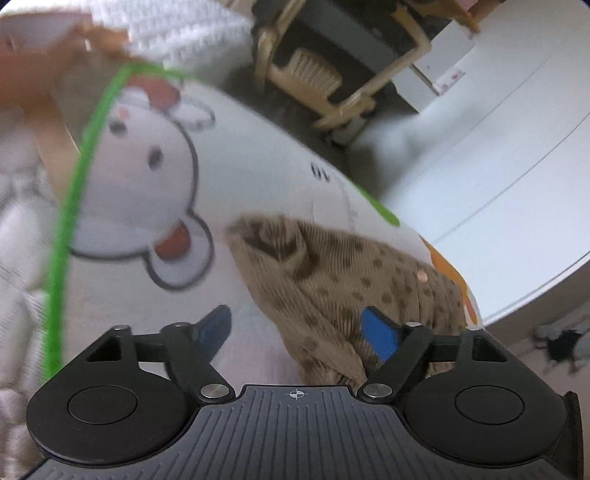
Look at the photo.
Distance (the mat @ (259, 174), the spot at (471, 56)) (metres) ... 1.539
the mat @ (259, 174) camera range (metres) ... 0.264
Distance (the spot at (133, 88), the spot at (142, 265)) (metres) ... 0.195
